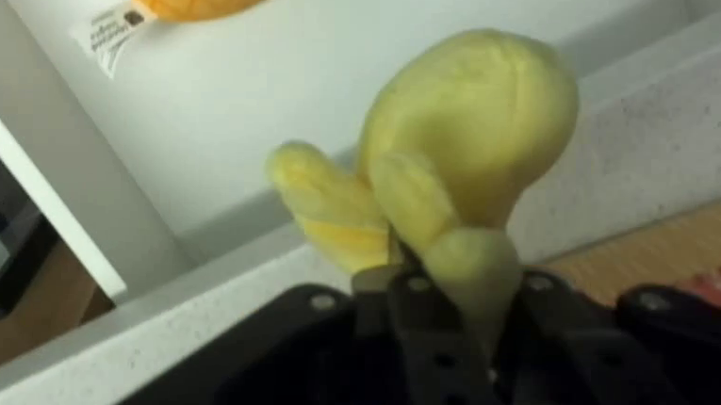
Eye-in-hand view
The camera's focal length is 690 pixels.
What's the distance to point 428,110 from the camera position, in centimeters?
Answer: I'd say 16.9 centimeters.
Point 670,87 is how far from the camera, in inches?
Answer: It's roughly 11.4 inches from the lens.
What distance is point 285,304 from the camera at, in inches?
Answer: Depth: 4.7 inches.
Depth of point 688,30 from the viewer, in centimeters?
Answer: Somewhere near 30.7 centimeters.
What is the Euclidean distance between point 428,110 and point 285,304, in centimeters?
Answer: Straight line: 6.9 centimeters.
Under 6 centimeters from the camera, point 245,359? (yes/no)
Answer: No
